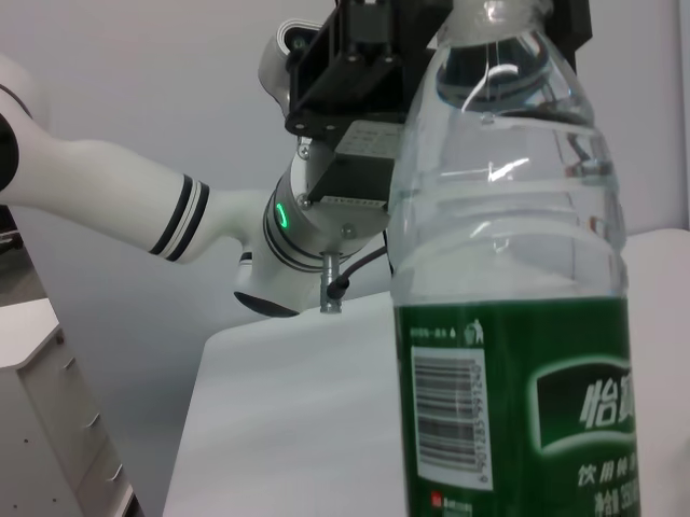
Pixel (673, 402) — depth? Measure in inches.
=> 19.8 inches
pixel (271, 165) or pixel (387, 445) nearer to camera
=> pixel (387, 445)
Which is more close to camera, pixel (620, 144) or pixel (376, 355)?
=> pixel (376, 355)
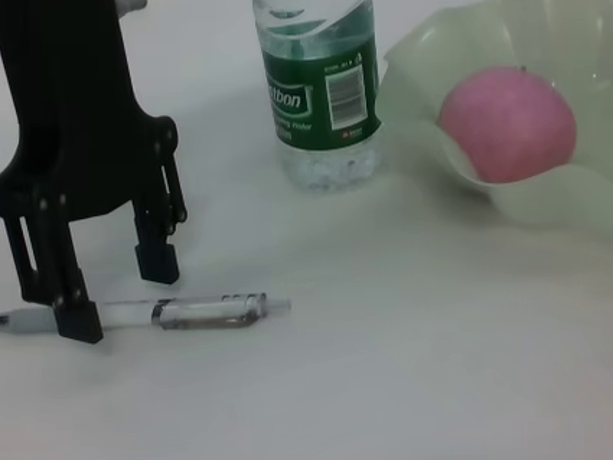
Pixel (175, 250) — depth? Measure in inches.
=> 16.7 inches
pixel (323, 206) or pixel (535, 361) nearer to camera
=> pixel (535, 361)
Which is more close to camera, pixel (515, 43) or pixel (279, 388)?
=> pixel (279, 388)
